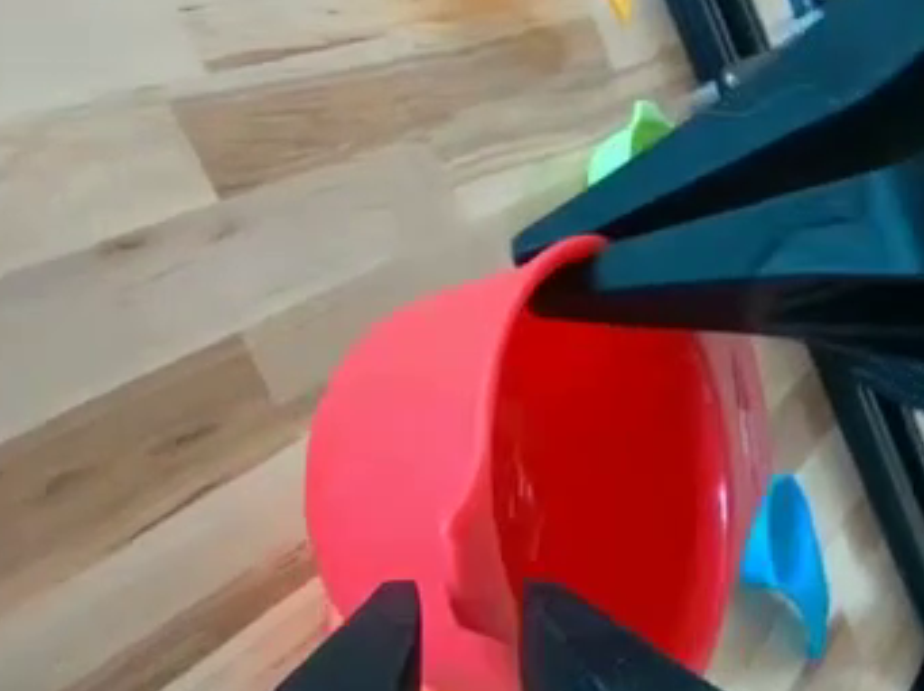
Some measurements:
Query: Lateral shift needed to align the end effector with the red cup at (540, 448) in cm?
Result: right by 1.8 cm
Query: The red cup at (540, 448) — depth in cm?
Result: 17.4 cm
